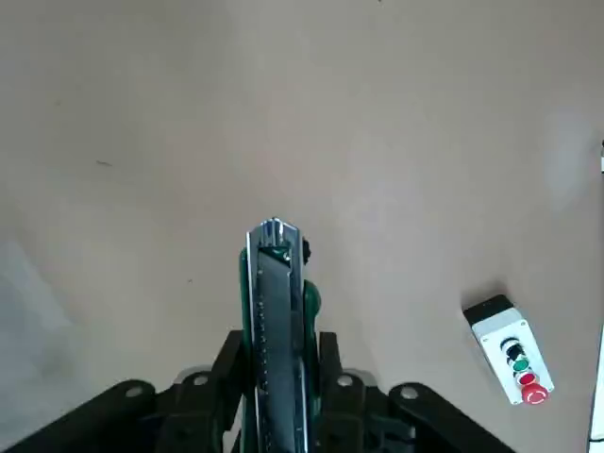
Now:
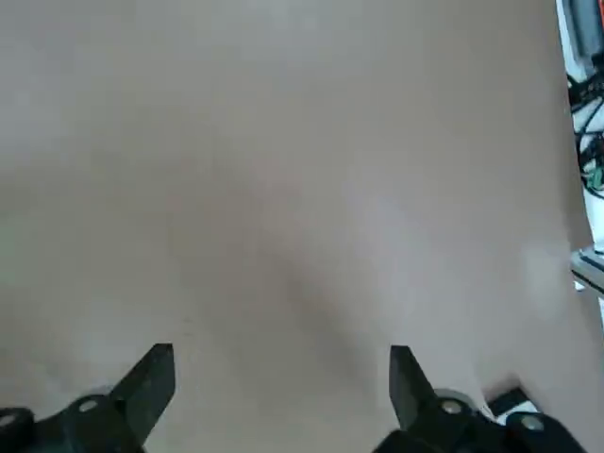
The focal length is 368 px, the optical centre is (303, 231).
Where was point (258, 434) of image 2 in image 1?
[179, 310]
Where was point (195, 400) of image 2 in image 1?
[102, 252]
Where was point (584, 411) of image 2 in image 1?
[566, 333]
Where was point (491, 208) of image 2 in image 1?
[527, 29]
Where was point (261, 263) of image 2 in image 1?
[209, 59]
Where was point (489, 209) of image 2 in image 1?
[524, 32]
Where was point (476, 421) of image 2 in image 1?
on the gripper
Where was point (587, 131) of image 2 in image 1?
out of view
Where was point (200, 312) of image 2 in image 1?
[118, 122]
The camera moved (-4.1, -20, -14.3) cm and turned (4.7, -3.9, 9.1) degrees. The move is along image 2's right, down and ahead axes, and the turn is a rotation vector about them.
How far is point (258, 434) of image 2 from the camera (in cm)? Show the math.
In image 1: (179, 310)
Lens distortion: small
Corrected for the turn = (179, 310) rotated by (-4.7, 3.9, -9.1) degrees = (220, 357)
Disparity in y = 357 − 434 = -77 px
Pixels from centre = 357 − 231 = 126 px
Depth = (focal length × move down − pixels from centre × move ahead) / disparity = (368 × (-20) − 126 × (-14.3)) / (-77) = (-7360 − (-1801.8)) / (-77) = -5558.2 / (-77) = 72.2 cm
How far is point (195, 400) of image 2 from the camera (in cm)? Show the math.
In image 1: (102, 252)
Lens distortion: small
Corrected for the turn = (102, 252) rotated by (-4.7, 3.9, -9.1) degrees = (139, 310)
Disparity in y = 310 − 400 = -90 px
Pixels from centre = 310 − 231 = 79 px
Depth = (focal length × move down − pixels from centre × move ahead) / disparity = (368 × (-20) − 79 × (-14.3)) / (-90) = (-7360 − (-1129.7)) / (-90) = -6230.3 / (-90) = 69.2 cm
